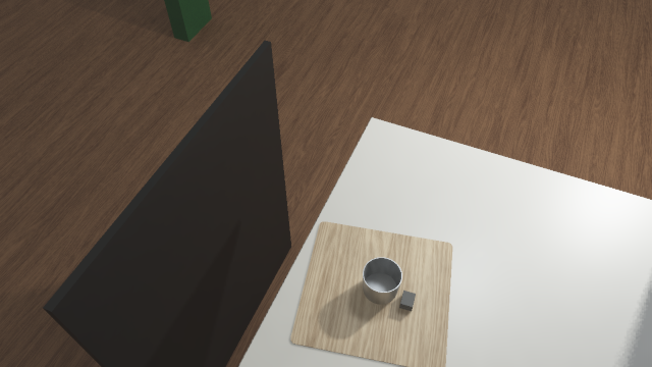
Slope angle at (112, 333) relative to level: 90 degrees
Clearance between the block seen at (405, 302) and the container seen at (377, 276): 11 millimeters
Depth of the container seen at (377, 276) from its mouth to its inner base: 58 millimeters
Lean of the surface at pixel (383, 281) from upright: 90 degrees
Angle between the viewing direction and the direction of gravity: 39 degrees
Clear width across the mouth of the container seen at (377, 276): 79 millimeters
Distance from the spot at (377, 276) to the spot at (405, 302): 89 millimeters
